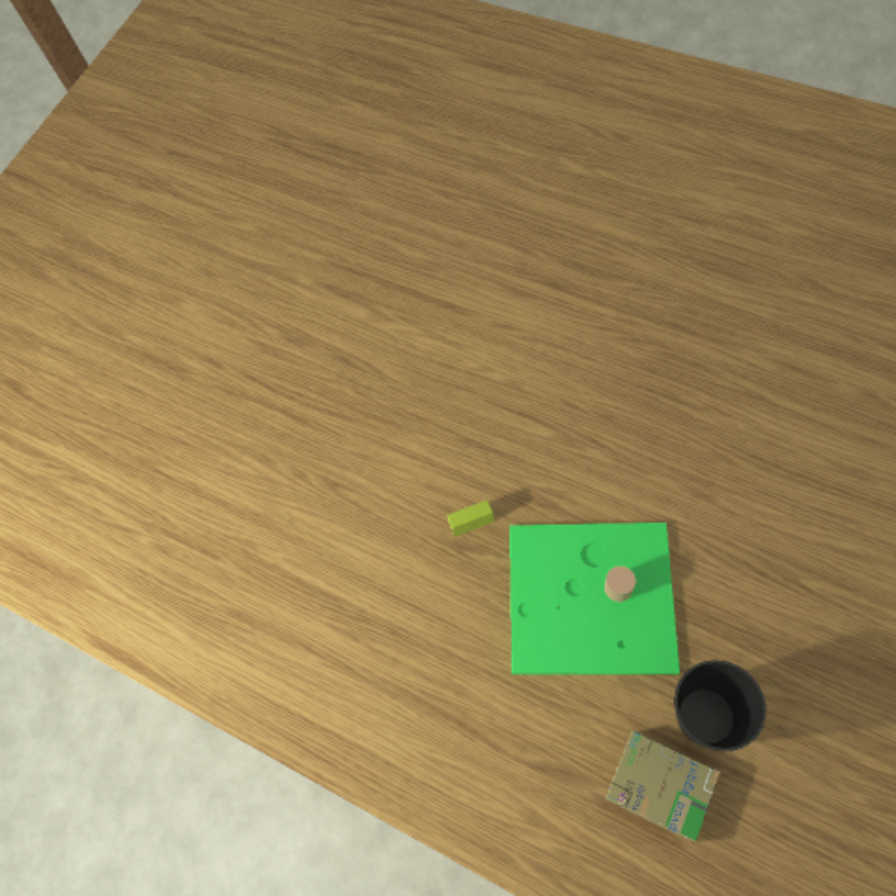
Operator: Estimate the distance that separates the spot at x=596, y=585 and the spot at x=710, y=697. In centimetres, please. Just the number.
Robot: 17.1
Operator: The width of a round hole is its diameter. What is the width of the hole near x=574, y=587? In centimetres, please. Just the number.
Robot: 2.1
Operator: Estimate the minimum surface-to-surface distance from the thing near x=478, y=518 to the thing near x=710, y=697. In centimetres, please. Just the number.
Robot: 28.3
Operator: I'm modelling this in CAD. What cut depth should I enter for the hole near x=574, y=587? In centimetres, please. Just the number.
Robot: 0.4
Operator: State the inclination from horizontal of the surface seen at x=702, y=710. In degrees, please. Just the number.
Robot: 0
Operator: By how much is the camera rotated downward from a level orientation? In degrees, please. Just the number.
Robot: 65
